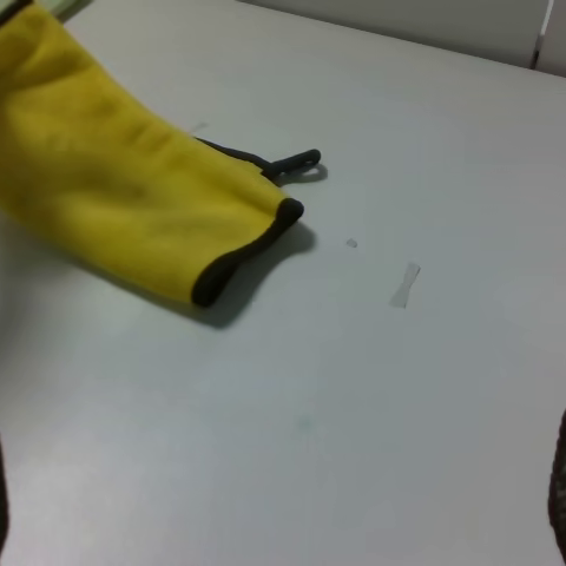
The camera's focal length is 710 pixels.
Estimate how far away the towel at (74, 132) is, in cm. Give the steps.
True size ≈ 12.2 cm
Edge pixels: (26, 225), (106, 73)
Apparent size = √((106 − 26)² + (225 − 73)²) = 172 px
Depth = focal length × true size ÷ apparent size = 710 × 12.2 ÷ 172 = 50.4 cm
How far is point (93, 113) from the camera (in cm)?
49.5
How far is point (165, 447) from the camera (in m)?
0.408
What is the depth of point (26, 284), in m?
0.493
